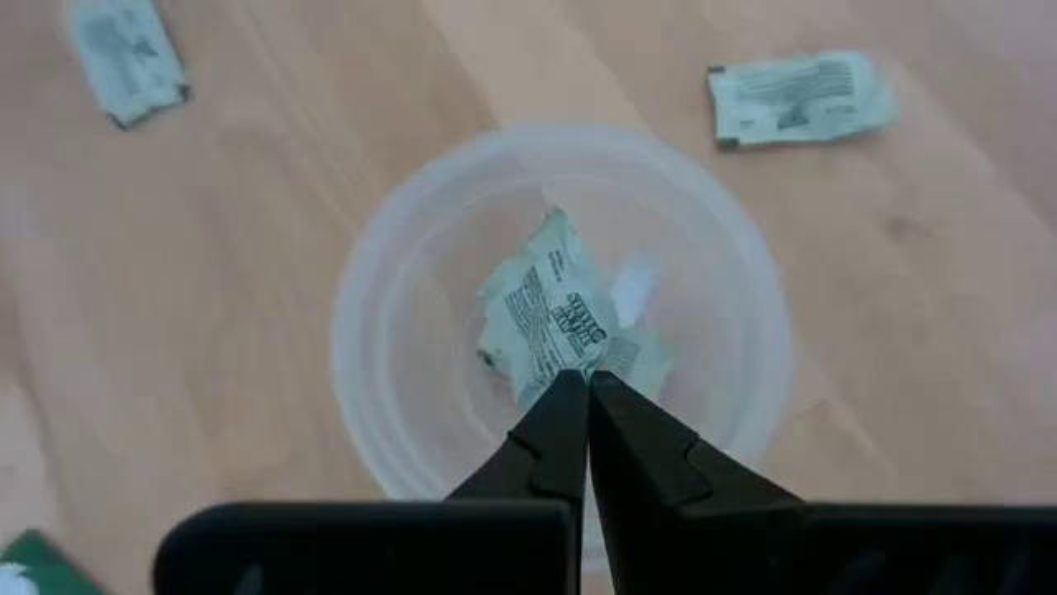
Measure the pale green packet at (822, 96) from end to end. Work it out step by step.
True span: about 6.1 cm
Opposite edges: (716, 110), (887, 88)
Apparent span = sqrt((887 - 716)^2 + (110 - 88)^2) = 172 px
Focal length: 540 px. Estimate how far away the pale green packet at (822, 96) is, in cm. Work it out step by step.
Distance = focal length * true span / apparent span = 540 * 6.1 / 172 = 19.2 cm
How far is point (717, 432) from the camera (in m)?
0.163
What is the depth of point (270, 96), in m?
0.206
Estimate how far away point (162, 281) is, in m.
0.188
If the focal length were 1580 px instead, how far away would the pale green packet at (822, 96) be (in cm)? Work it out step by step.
Distance = focal length * true span / apparent span = 1580 * 6.1 / 172 = 56.0 cm
